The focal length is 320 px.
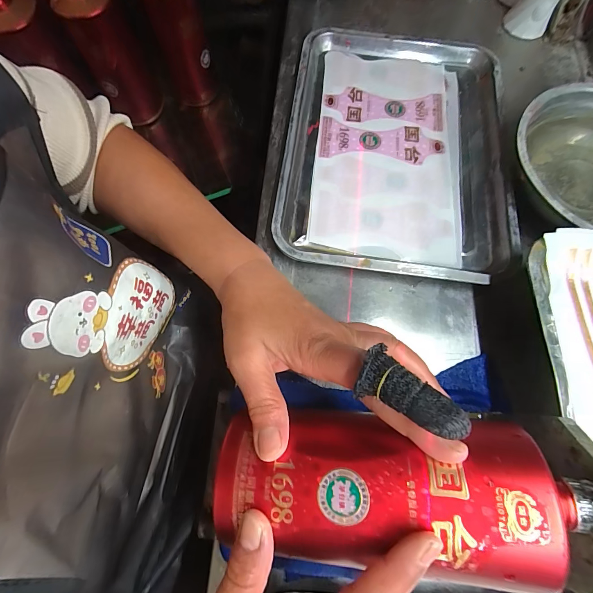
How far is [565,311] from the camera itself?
0.282 m

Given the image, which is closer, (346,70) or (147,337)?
(147,337)

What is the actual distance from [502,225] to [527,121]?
0.115 m

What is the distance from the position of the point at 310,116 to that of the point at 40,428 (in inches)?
15.89

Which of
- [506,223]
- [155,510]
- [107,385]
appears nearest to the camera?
[107,385]

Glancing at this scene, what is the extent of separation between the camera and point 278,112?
404 millimetres

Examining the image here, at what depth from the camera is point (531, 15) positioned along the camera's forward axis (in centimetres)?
44.9

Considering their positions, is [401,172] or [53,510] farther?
[401,172]

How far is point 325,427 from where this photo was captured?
20.1 centimetres

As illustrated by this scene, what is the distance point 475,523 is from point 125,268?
0.824 feet

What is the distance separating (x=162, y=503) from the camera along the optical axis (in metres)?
0.259

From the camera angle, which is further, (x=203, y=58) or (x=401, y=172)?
(x=203, y=58)

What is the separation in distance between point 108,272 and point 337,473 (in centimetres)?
18.3

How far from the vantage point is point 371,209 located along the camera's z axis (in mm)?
360

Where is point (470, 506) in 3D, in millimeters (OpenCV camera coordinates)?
(84, 102, 155)

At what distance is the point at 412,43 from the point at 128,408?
541mm

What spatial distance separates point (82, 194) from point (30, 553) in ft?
0.827

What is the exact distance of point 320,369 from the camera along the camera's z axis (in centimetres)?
18.2

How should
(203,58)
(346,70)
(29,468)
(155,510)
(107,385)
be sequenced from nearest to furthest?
(29,468) < (107,385) < (155,510) < (346,70) < (203,58)

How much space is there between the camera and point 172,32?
49.4cm

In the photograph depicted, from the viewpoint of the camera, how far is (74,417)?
189 mm

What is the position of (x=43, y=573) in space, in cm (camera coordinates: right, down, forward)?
(-11.7, 12.9, 14.9)

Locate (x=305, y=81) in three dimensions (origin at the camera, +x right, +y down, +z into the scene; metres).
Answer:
(0.012, -0.271, 0.406)
